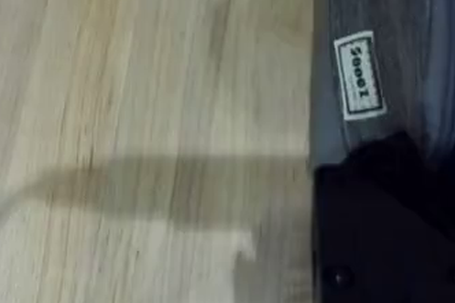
What's the biggest dimension of the small white sewn label @ (365, 107)?
Answer:
About 3.6 centimeters, I think.
What's the distance from my viewpoint to the small white sewn label @ (365, 107)?
Answer:
Approximately 21.0 centimeters.
